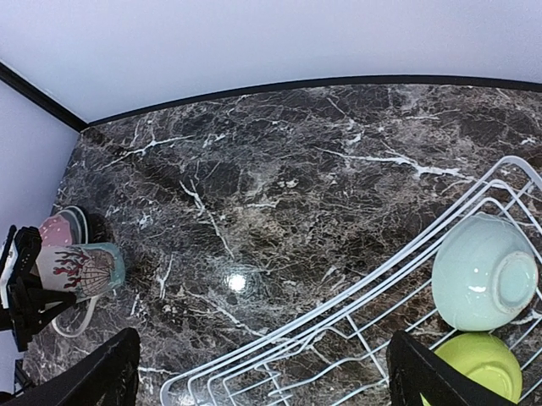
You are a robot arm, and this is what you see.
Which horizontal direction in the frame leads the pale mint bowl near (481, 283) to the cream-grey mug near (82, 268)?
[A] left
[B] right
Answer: A
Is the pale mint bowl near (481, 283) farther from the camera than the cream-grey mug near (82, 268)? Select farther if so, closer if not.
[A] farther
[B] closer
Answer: B
